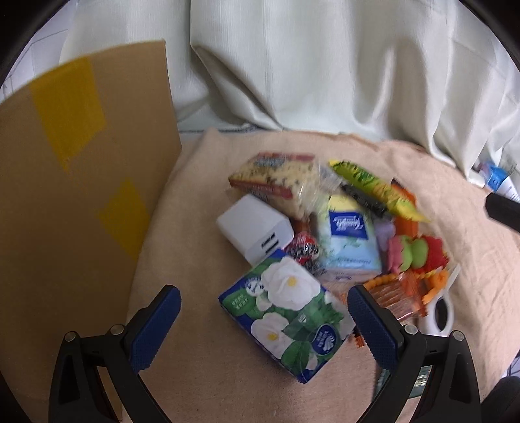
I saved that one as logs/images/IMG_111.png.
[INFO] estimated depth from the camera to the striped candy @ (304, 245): 13.3 cm
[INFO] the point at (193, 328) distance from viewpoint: 11.1 cm
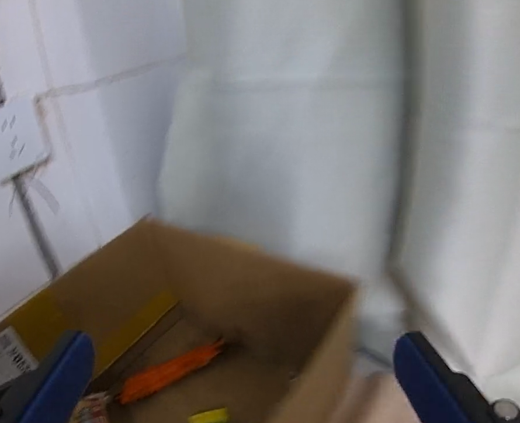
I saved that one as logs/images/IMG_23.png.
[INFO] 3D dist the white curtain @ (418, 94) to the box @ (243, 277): 22.0 cm
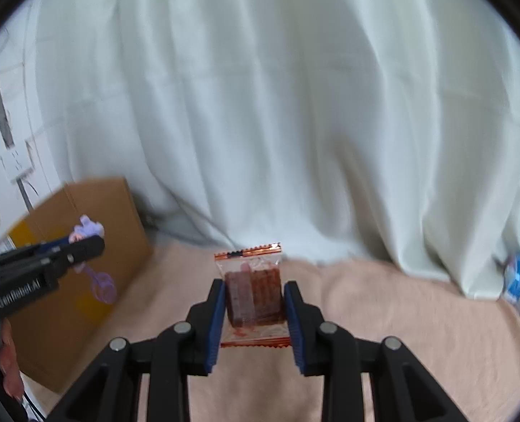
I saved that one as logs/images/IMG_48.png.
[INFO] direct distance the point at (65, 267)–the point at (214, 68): 29.1 cm
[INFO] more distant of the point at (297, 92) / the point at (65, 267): the point at (297, 92)
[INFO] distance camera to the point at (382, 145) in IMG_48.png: 23.2 cm
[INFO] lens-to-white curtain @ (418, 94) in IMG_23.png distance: 21.1 cm
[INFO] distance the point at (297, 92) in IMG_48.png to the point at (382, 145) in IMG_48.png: 13.2 cm
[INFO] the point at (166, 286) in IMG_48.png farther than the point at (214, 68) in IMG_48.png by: 5.9 cm
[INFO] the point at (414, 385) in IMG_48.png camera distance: 4.3 cm
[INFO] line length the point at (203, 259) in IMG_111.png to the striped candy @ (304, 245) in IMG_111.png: 7.3 cm
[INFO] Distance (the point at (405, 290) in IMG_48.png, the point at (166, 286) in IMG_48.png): 37.7 cm
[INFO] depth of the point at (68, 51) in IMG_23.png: 32.8 cm
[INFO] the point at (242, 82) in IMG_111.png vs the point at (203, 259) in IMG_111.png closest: the point at (203, 259) in IMG_111.png
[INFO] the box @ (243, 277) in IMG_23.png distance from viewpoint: 33.5 cm
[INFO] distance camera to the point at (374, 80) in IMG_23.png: 22.4 cm
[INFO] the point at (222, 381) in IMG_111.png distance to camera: 9.1 cm
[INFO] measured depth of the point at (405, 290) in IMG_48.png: 27.1 cm
